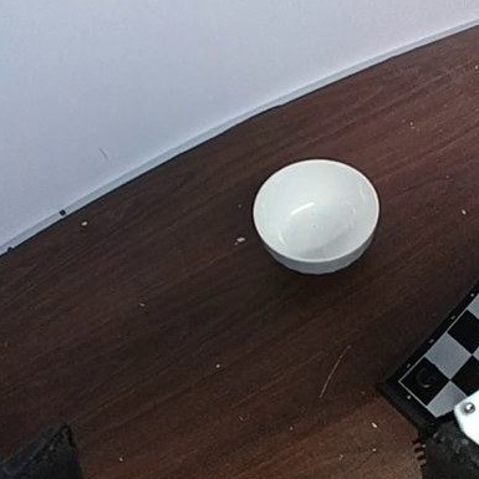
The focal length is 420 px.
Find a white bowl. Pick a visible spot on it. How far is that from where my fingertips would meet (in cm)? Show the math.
Where the fingertips would meet: at (253, 454), depth ~ 9.3 cm
White bowl: at (316, 209), depth ~ 43.3 cm
Forward = object depth - fingertip depth = 43.3 - 9.3 = 34.0 cm
Right of the fingertips ~ 6.9 cm
Down from the fingertips ~ -8.2 cm
Straight-line distance = sqrt(forward**2 + right**2 + down**2) = sqrt(34.0**2 + 6.9**2 + (-8.2)**2) = 35.6 cm
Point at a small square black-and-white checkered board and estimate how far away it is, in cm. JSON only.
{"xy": [446, 371], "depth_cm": 32.1}
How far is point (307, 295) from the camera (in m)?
0.407
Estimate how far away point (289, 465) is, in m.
0.317
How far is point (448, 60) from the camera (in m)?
0.590
